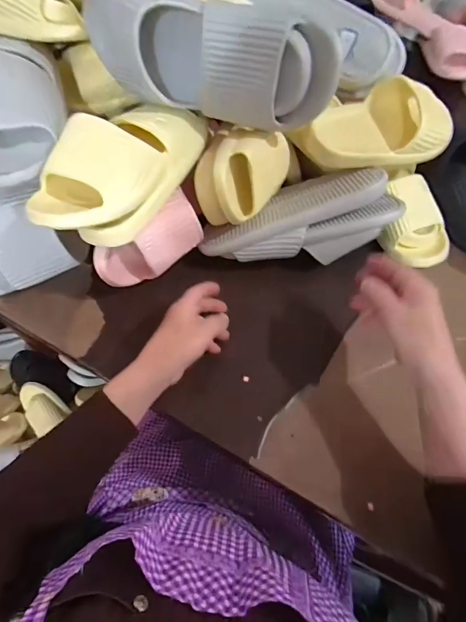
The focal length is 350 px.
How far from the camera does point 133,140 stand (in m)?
0.36

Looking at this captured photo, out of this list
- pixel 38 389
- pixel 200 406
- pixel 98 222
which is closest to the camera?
pixel 98 222

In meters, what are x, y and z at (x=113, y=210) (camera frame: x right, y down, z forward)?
(-0.117, -0.099, 0.348)

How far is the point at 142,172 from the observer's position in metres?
0.36

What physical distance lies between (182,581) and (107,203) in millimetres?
316

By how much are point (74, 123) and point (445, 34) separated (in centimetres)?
77.5

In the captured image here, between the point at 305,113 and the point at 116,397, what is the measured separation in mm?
363

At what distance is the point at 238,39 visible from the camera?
1.206 ft

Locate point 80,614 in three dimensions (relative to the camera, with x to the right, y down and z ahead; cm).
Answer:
(-8.5, 16.8, 18.9)

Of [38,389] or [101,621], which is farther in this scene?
[38,389]

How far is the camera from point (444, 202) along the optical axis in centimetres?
54.2

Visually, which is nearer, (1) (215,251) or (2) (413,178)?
(1) (215,251)

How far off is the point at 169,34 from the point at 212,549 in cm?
52.6

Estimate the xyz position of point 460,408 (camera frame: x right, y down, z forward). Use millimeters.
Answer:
(206, 88, 317)

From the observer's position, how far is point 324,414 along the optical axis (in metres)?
0.42

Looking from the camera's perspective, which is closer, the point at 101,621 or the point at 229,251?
the point at 101,621

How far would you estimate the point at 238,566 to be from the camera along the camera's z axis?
0.25 m

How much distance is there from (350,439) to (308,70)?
39.8cm

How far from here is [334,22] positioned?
1.535ft

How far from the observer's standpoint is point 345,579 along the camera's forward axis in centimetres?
49.0

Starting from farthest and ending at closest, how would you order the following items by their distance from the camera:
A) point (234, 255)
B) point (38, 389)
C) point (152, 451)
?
1. point (38, 389)
2. point (152, 451)
3. point (234, 255)

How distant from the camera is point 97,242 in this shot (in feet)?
1.29

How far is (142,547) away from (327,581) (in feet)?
1.23
